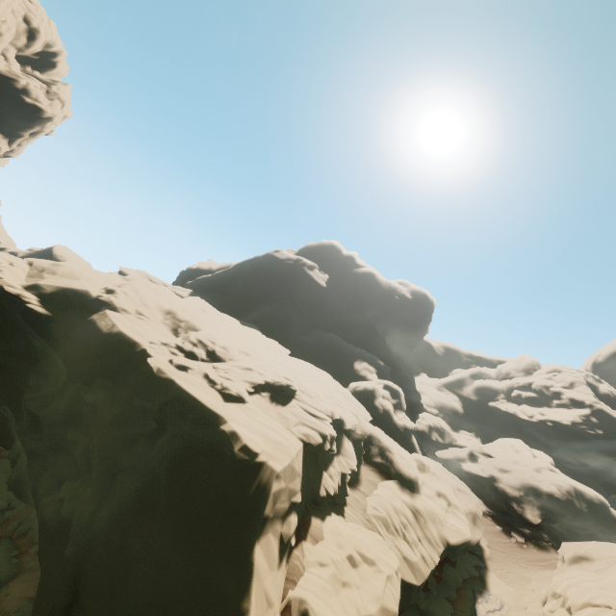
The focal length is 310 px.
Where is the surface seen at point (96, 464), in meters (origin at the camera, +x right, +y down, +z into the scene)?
(-9.08, 6.72, 13.24)

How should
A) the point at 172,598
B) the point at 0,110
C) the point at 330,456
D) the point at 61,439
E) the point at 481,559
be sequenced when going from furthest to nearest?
the point at 0,110 → the point at 481,559 → the point at 330,456 → the point at 61,439 → the point at 172,598

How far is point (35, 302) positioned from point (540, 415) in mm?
69796

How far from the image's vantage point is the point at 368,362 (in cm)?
4647

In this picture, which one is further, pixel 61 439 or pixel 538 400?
pixel 538 400

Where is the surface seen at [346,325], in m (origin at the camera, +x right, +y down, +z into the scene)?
(7.37, 3.37, 58.25)

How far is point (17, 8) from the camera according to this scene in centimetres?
4147

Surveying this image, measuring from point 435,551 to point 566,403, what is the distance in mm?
51703

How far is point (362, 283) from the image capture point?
67.5 metres

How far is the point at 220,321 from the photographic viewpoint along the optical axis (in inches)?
1115

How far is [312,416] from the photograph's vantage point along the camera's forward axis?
19.2 metres

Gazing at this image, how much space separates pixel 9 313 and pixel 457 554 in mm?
33906

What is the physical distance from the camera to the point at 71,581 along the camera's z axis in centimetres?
1024

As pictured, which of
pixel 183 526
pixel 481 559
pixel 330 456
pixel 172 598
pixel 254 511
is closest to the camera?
pixel 172 598

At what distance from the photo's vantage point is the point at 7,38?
41625mm

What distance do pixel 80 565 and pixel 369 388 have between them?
93.6ft

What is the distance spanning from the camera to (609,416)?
162ft

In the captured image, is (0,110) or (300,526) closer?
(300,526)

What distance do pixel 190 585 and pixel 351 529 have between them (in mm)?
9461

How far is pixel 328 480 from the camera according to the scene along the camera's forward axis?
704 inches

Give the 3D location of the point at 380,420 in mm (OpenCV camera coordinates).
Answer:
(8125, 12537, 34438)

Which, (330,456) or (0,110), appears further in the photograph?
(0,110)

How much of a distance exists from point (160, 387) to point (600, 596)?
86.6 feet
